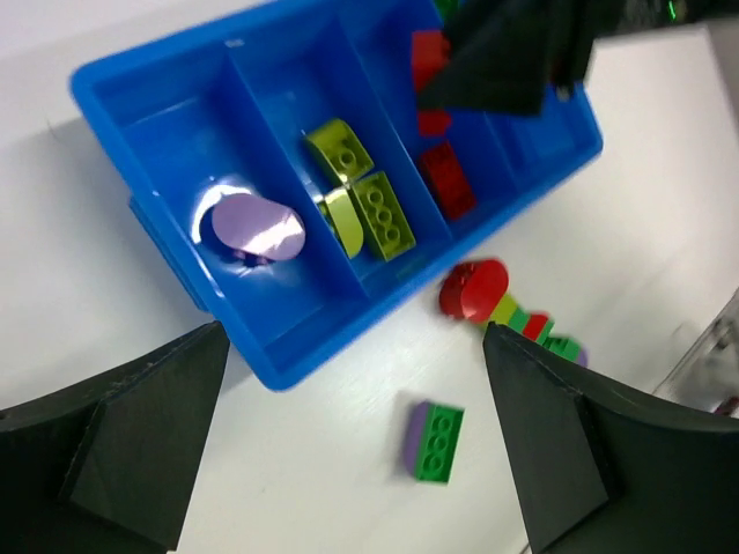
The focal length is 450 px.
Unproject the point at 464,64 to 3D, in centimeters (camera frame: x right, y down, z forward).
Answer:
(5.6, -12.6, 26.6)

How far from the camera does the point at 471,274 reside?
1.282ft

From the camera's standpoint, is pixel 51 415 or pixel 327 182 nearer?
pixel 51 415

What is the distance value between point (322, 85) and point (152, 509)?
0.325m

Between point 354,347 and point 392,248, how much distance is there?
0.285 feet

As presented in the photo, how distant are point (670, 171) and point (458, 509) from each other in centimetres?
48.4

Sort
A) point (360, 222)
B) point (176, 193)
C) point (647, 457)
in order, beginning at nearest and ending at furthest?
point (647, 457)
point (176, 193)
point (360, 222)

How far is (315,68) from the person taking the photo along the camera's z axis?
35.3cm

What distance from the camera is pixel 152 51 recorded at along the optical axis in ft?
0.766

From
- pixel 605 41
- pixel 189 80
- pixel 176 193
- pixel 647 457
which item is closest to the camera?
pixel 647 457

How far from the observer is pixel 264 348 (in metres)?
0.330

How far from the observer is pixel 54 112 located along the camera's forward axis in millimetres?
285

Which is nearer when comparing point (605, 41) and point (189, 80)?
point (605, 41)

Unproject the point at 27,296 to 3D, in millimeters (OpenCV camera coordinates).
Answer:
(-210, 12, 277)

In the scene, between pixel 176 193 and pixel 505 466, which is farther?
pixel 505 466

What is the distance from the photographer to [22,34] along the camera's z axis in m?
0.279

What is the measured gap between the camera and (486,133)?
36.7 centimetres

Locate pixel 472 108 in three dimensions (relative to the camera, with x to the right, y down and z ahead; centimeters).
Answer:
(6.7, -10.9, 29.2)

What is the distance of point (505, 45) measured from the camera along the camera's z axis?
0.250 meters

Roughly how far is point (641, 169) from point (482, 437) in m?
0.377

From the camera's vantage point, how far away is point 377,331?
38.1 centimetres

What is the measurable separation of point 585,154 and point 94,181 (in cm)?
37.3

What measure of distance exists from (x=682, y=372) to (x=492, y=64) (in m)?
0.510
